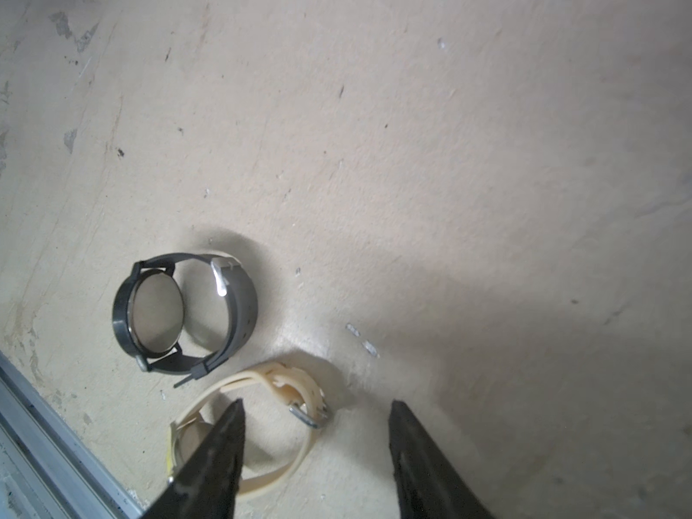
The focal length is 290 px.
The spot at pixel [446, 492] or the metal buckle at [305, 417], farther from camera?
The metal buckle at [305, 417].
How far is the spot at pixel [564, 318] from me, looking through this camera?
0.109 m.
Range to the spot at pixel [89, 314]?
0.185 m.
